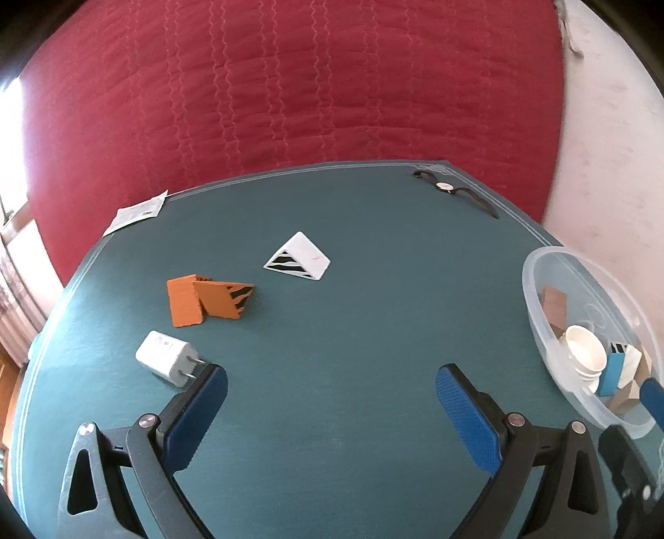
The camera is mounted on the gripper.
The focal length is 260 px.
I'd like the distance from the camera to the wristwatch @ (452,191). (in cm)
35.7 centimeters

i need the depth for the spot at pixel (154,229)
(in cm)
32.2 centimeters

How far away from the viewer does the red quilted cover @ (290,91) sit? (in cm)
37.6 centimeters

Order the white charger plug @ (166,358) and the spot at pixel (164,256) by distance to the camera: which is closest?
the white charger plug @ (166,358)

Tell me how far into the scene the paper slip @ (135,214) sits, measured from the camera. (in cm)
36.7 centimeters

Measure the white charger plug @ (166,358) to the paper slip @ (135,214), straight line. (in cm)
40.3 centimeters

